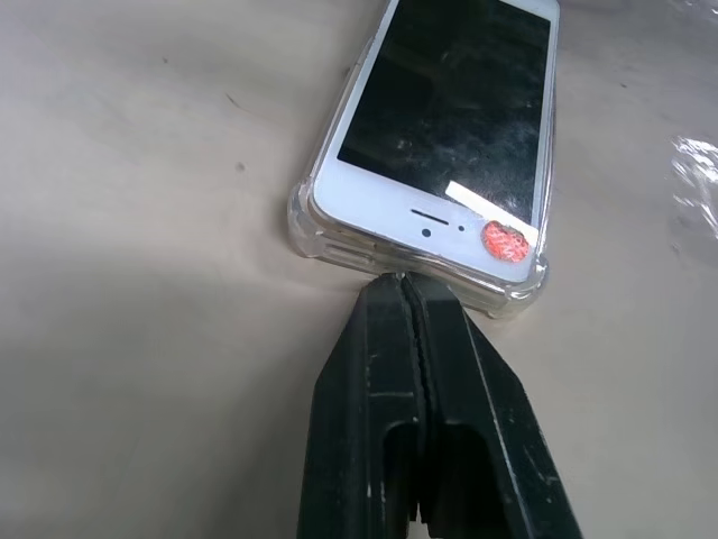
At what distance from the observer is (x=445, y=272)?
10.1cm

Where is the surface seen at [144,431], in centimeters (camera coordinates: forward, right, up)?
(8.0, -3.9, -2.9)

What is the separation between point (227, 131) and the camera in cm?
11.3

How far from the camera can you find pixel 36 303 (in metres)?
0.086

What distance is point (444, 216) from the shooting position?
105 mm

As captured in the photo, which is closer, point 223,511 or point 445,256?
point 223,511

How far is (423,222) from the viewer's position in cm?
10.2

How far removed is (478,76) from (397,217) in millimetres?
58

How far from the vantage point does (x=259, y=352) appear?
9.1 centimetres

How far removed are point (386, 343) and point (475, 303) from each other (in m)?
0.046

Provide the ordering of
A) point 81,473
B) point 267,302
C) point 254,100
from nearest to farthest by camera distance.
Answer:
point 81,473 < point 267,302 < point 254,100

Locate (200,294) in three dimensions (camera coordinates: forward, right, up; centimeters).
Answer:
(9.4, -3.4, -0.5)

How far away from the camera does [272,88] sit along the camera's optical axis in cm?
12.2

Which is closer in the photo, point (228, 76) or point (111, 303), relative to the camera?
point (111, 303)

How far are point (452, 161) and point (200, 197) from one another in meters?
0.062

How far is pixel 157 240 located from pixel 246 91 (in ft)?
0.162

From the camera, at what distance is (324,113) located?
0.403ft
